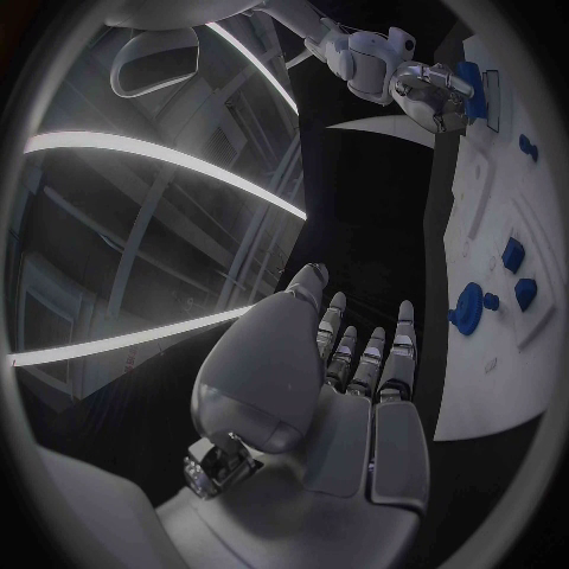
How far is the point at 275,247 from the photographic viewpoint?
3.256 m

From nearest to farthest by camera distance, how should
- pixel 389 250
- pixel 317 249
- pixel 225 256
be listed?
pixel 389 250 < pixel 317 249 < pixel 225 256

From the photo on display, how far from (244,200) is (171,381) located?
2.332 metres

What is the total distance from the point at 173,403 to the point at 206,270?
1983 mm

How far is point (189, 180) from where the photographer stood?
5.458 feet

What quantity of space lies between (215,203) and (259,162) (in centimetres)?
88.4

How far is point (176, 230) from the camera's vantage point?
1.738 metres

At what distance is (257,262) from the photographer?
299.3cm

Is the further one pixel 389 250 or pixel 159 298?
pixel 159 298

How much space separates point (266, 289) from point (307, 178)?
7.260ft

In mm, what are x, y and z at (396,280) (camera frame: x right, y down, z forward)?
(858, -35, 1084)

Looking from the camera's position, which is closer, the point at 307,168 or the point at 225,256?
the point at 307,168

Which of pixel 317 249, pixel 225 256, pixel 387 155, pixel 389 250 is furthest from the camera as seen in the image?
pixel 225 256

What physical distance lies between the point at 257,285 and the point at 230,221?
45.41 inches

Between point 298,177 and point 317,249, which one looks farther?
point 298,177

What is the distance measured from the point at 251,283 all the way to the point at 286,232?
113.3 centimetres

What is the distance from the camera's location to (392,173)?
95.4 centimetres

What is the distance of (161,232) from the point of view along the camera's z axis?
1.602 meters

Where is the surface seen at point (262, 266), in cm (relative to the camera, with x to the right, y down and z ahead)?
(-45.8, -30.6, 307.4)

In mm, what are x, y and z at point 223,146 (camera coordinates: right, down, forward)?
(-861, -1533, 1798)

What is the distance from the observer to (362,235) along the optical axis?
141.1 centimetres

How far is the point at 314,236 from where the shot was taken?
1708 millimetres

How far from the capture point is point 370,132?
0.869 metres
